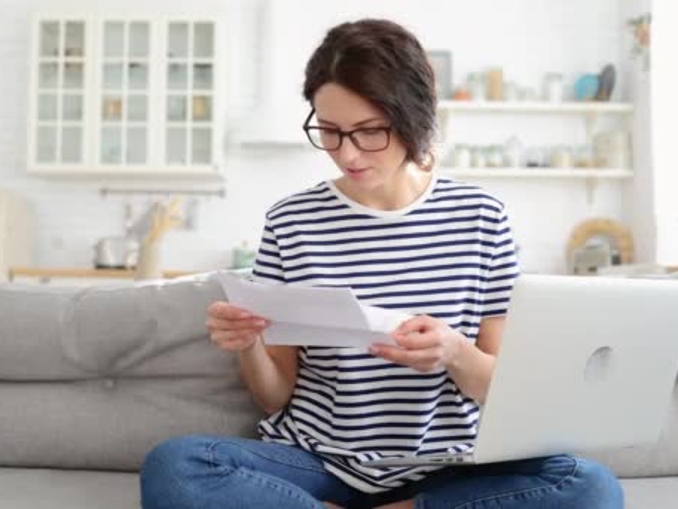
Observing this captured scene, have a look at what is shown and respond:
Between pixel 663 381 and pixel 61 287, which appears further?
pixel 61 287

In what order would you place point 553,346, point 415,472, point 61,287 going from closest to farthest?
point 553,346
point 415,472
point 61,287

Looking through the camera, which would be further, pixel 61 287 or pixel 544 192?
pixel 544 192

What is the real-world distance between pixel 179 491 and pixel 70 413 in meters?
0.41

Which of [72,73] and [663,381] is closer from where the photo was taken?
[663,381]

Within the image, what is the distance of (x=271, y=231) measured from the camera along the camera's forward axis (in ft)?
4.85

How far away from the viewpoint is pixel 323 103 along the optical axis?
52.9 inches

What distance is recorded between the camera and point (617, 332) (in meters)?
1.16

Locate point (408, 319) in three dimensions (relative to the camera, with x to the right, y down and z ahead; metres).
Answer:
(0.09, 0.09, 1.16)

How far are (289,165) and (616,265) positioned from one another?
1958 millimetres

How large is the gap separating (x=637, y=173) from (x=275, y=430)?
394 cm

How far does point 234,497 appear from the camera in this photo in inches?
47.1

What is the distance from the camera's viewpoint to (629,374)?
3.95ft

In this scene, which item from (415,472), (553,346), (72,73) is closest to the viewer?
(553,346)

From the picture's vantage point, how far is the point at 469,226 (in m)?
1.42

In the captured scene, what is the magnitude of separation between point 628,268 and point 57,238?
322cm

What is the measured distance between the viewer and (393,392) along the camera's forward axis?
4.44 feet

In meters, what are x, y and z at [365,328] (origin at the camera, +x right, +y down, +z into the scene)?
(0.03, 0.10, 1.11)

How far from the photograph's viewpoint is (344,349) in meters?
1.37

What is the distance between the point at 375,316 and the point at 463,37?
433 centimetres

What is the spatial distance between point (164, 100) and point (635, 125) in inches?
106

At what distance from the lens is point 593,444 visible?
1.23m

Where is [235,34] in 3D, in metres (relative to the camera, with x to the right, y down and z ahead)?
(-0.63, -1.33, 5.14)
